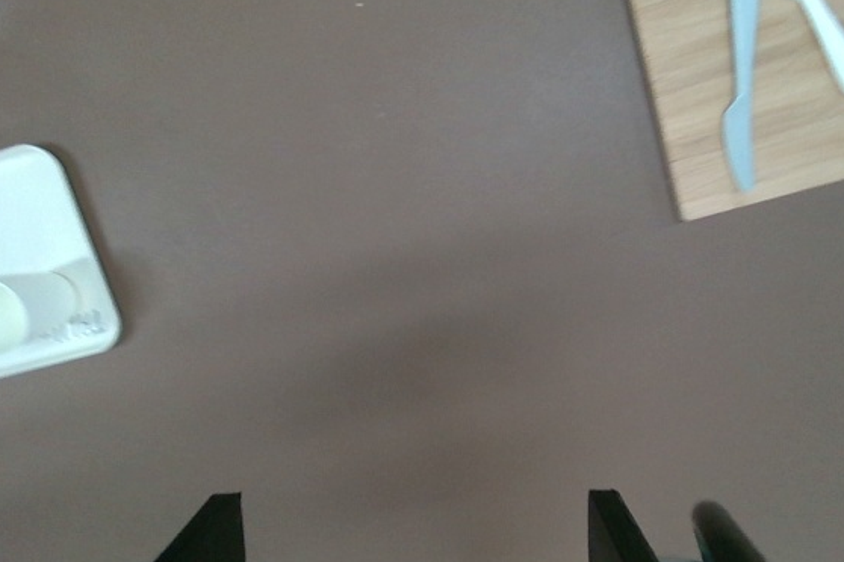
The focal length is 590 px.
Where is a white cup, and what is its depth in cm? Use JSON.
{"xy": [12, 308], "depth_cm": 55.8}
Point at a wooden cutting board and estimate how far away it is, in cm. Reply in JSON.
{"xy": [819, 135], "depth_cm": 50.2}
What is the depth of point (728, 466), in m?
0.58
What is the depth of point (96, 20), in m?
0.55
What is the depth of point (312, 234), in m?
0.58
